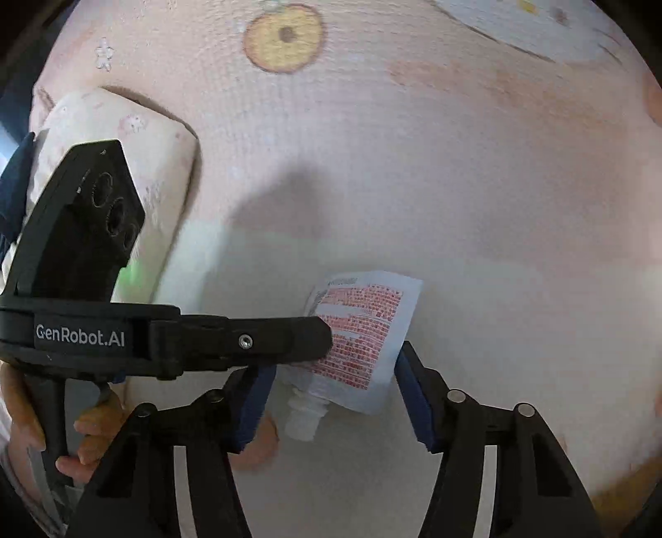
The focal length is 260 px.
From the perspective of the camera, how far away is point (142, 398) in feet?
0.621

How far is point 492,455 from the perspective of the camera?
11.7 centimetres

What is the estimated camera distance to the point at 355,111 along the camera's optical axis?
0.451ft

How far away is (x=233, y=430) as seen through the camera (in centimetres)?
6.4

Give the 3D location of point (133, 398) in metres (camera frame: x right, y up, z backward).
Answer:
(-0.211, -0.130, -0.189)

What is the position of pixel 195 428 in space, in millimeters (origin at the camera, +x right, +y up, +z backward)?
(-42, -47, -60)

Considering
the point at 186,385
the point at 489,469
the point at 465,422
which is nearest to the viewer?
the point at 465,422

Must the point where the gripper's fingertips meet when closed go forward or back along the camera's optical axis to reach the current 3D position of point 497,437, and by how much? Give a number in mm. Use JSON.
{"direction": "back", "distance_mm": 70}

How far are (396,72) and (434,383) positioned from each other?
17.0 centimetres

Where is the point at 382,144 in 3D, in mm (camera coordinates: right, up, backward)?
(34, 87, -150)

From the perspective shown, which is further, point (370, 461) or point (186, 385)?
point (186, 385)

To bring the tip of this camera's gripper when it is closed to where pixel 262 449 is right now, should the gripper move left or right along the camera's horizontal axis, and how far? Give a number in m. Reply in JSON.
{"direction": "left", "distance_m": 0.052}

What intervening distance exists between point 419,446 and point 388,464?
0.023 m

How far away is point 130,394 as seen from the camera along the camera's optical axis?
0.191m

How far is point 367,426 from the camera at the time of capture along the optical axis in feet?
0.481

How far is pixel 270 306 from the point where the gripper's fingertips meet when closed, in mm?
73

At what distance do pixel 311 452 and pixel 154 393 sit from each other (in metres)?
0.168

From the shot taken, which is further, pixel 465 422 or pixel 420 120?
pixel 420 120

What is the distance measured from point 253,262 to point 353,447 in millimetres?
156

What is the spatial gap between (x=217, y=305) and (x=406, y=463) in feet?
0.607

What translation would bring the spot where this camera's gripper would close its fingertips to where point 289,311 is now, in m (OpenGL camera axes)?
(-0.031, 0.012, -0.052)

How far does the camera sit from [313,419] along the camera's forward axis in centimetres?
12.4

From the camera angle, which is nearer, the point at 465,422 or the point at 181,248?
the point at 465,422

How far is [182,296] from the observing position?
7.84 inches

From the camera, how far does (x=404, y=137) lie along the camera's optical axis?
144 mm

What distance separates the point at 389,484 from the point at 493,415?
0.108 meters

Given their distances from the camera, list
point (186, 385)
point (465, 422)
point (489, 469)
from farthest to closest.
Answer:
point (186, 385) → point (489, 469) → point (465, 422)
